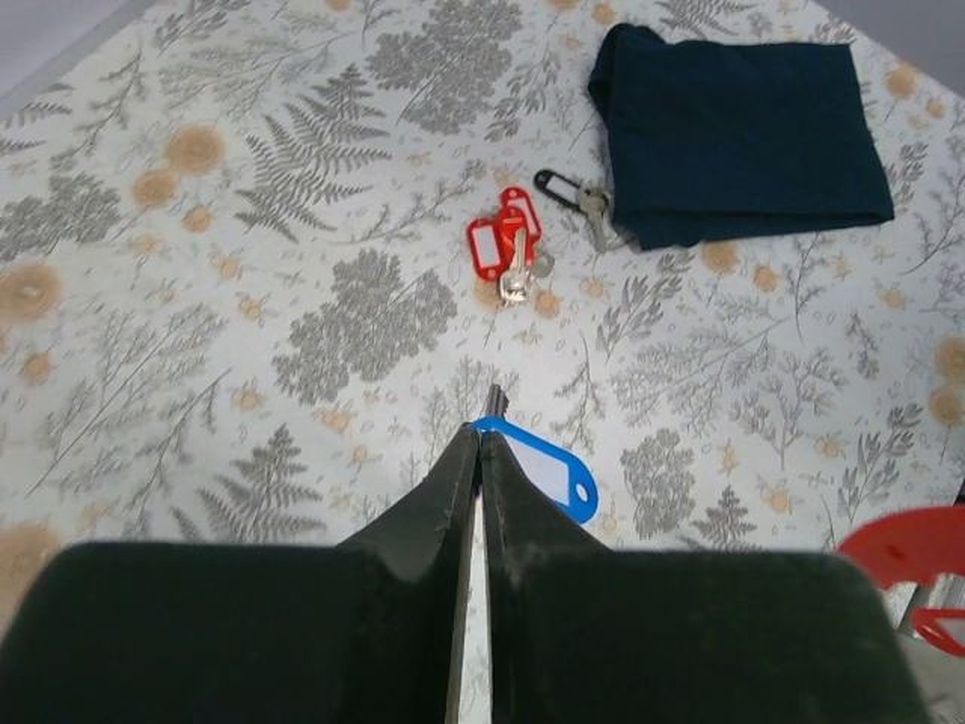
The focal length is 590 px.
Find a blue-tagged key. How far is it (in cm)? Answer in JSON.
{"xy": [551, 466], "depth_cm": 16.6}
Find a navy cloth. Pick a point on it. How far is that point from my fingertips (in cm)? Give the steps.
Where the fingertips would meet: at (471, 443), depth ≈ 14.9 cm
Navy cloth: at (739, 142), depth ≈ 44.7 cm
Ahead = object depth - fingertip depth = 44.7 - 14.9 = 29.8 cm
Right of the fingertips ≈ 19.9 cm
Down from the fingertips ≈ -19.3 cm
Straight-line distance = sqrt(ahead^2 + right^2 + down^2) = sqrt(29.8^2 + 19.9^2 + (-19.3)^2) = 40.7 cm
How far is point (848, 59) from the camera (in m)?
0.477
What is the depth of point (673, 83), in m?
0.439
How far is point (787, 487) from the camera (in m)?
0.403
